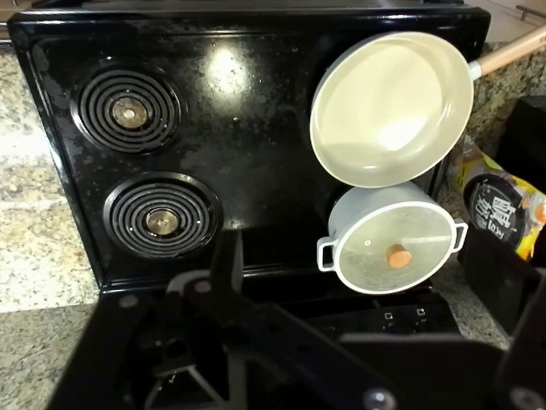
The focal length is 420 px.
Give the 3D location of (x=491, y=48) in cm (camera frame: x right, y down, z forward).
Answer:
(40.4, -29.0, 76.8)

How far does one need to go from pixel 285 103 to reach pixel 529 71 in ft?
1.676

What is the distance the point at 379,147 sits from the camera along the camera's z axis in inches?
31.17

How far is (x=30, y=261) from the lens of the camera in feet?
3.060

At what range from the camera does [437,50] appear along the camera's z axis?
66.5cm

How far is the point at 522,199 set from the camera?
2.405 ft

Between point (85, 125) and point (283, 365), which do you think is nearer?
point (283, 365)

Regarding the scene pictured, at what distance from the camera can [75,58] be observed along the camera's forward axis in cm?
62.9

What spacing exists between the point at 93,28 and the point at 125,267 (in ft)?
1.622

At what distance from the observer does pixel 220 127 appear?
2.405 ft

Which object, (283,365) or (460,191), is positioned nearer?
(283,365)

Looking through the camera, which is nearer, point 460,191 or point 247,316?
point 247,316

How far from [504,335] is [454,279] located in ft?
0.629

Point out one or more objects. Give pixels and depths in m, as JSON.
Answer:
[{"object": "stove", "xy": [253, 131], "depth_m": 0.747}, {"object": "snack bag", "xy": [498, 199], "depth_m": 0.791}, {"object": "lidded white pot", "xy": [395, 247], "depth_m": 0.846}, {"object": "cream pan", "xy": [390, 109], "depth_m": 0.746}]

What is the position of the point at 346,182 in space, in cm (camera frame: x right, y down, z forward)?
(13.6, -4.2, 77.2)

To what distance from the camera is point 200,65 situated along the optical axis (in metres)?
0.662

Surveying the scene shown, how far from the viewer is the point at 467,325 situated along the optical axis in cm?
102.3

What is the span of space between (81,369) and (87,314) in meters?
1.039
